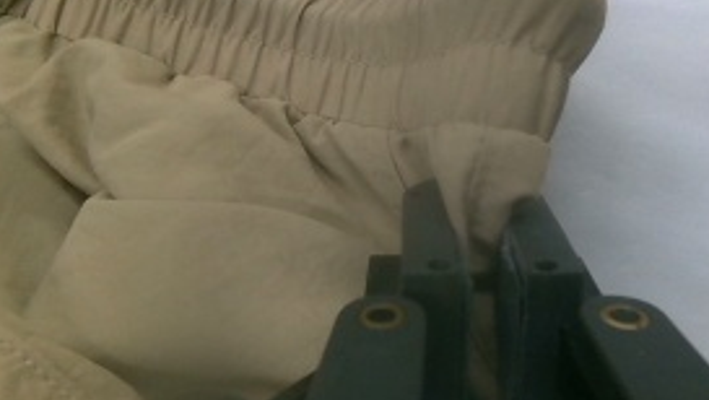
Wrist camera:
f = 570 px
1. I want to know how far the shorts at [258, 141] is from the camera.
The camera is 167 millimeters from the shorts at [258, 141].
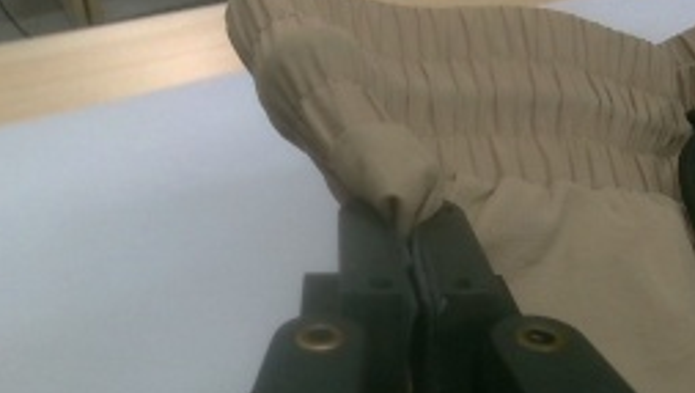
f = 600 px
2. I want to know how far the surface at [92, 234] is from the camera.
The camera is 257 millimeters from the surface at [92, 234].
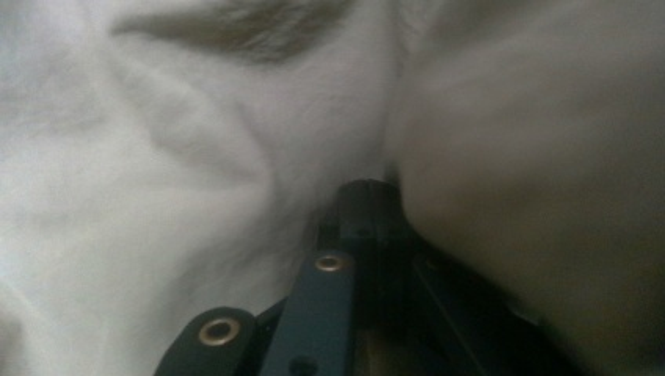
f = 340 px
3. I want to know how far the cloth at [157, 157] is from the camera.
The camera is 103 millimeters from the cloth at [157, 157].
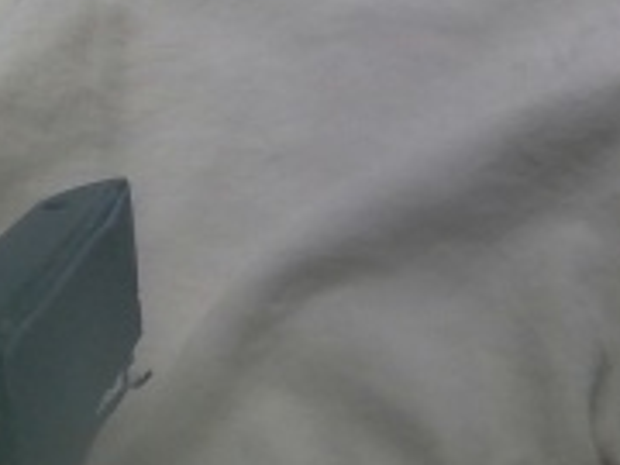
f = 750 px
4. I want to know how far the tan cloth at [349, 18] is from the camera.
The camera is 183 millimeters from the tan cloth at [349, 18].
